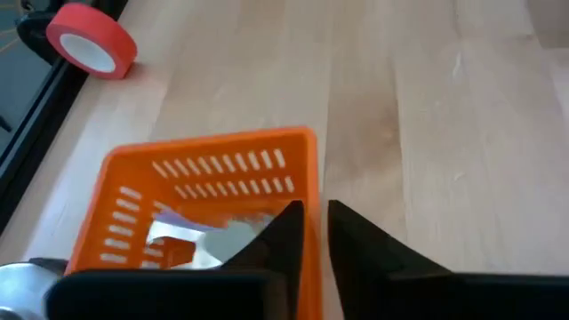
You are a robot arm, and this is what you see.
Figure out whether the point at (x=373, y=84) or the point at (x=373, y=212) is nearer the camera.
It looks like the point at (x=373, y=212) is nearer.

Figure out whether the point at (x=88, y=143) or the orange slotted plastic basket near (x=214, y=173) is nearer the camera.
It looks like the orange slotted plastic basket near (x=214, y=173) is nearer.

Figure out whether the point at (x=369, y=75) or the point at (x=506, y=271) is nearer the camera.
It looks like the point at (x=506, y=271) is nearer.

